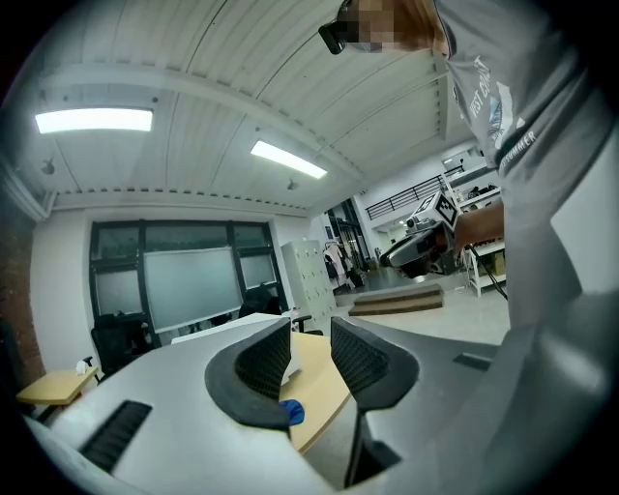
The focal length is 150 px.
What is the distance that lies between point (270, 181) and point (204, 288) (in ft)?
7.755

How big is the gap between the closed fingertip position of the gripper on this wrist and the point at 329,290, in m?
3.460

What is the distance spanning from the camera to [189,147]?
51.08 inches

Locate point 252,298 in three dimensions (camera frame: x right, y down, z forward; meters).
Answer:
(-0.583, 0.521, 1.366)

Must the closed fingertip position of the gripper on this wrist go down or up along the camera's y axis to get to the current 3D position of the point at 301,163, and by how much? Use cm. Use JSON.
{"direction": "up", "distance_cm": 119.5}

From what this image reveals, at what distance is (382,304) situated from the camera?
2704 millimetres

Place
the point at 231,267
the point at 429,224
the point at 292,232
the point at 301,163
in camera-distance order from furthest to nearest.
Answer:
the point at 292,232, the point at 231,267, the point at 301,163, the point at 429,224

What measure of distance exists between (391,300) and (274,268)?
2705mm

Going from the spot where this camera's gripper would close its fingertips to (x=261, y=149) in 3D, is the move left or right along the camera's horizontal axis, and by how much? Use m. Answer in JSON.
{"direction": "left", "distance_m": 0.556}

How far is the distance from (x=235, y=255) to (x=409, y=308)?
3500 mm

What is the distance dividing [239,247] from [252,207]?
947 mm

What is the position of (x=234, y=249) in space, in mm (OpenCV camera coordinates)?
(-1609, 69, 2869)

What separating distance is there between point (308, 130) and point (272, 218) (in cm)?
223.0

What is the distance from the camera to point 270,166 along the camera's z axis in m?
2.226

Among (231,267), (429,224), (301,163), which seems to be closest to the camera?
(429,224)

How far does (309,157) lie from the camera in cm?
224.5

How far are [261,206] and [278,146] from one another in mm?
1950

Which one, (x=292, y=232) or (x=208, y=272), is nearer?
(x=208, y=272)

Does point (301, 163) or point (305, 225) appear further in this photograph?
point (305, 225)

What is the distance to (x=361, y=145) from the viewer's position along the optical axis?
7.182ft

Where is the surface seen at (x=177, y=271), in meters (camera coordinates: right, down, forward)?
(-2.328, 0.430, 2.005)

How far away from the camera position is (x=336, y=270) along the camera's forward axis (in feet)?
13.211

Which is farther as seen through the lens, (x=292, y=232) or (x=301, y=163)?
(x=292, y=232)

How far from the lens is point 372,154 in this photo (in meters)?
2.471

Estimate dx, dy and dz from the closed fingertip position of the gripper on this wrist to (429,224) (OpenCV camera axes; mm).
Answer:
(233, -98, 136)

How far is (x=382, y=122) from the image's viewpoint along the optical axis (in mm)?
1702

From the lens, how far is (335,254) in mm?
4166
